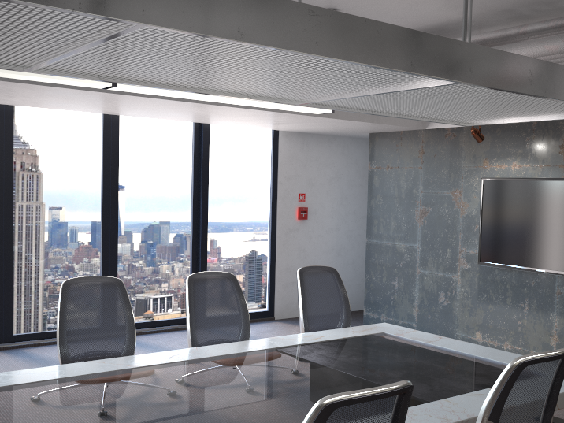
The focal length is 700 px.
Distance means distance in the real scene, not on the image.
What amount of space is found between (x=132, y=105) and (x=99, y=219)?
1.70 m

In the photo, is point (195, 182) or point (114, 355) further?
point (195, 182)

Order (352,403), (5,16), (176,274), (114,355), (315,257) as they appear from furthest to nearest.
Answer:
(315,257) → (176,274) → (114,355) → (5,16) → (352,403)

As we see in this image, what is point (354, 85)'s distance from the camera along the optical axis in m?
3.66

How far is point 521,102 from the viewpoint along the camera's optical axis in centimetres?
405

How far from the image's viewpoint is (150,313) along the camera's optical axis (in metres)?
8.52

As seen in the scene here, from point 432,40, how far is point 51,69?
1847 mm

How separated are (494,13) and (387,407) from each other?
185 inches

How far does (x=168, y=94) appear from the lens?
209 inches

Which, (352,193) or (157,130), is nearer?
(157,130)

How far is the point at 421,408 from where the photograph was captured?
3.23m

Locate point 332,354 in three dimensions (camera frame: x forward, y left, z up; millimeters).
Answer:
(4296, -310, -889)

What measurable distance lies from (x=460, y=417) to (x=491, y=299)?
4.68 meters

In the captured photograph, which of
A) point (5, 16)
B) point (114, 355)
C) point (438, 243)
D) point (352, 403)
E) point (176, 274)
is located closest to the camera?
point (352, 403)

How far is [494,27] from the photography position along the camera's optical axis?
657 centimetres

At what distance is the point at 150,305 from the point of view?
27.9 feet

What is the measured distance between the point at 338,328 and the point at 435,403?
2.17 meters

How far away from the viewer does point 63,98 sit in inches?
258

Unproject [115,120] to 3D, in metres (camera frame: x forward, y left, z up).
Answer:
(8.16, 1.90, 1.03)

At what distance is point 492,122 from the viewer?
5.14 meters

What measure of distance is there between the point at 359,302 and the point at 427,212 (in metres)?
2.50

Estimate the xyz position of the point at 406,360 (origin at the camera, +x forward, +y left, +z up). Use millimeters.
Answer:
(4181, -758, -904)

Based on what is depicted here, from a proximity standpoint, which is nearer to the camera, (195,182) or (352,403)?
(352,403)
